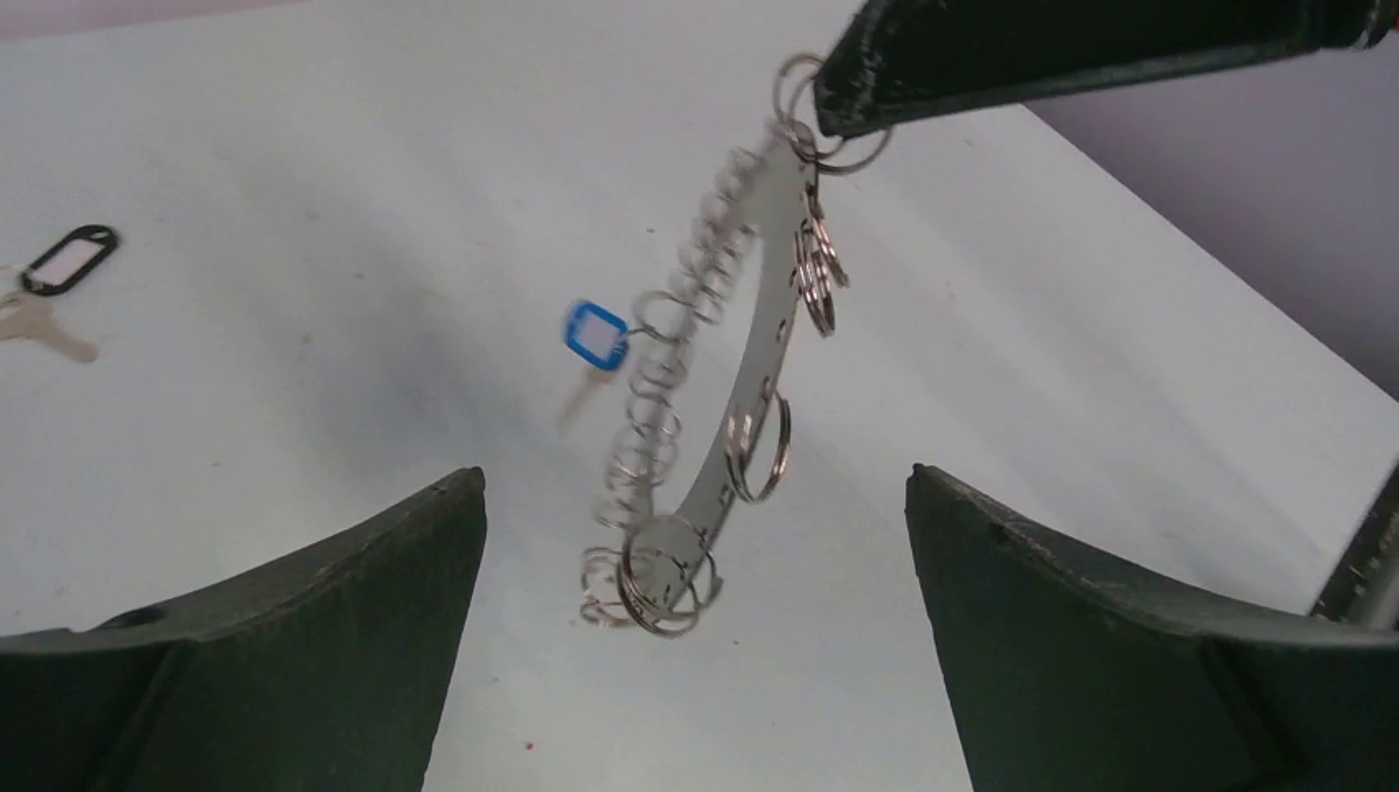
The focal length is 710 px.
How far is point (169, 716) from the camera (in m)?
0.060
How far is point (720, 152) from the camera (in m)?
0.505
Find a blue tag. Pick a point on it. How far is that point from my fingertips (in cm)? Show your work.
Where the fingertips would meet: pixel (696, 488), depth: about 14.9 cm
Blue tag: pixel (594, 329), depth: about 39.3 cm
Forward = object depth - fingertip depth = 39.3 - 14.9 = 24.4 cm
Right of the fingertips: about -5.9 cm
Down from the fingertips: about -5.6 cm
Distance = sqrt(forward^2 + right^2 + down^2) = sqrt(24.4^2 + (-5.9)^2 + (-5.6)^2) = 25.7 cm
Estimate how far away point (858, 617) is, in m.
0.336
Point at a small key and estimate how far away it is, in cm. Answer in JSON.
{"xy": [27, 322], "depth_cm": 31.9}
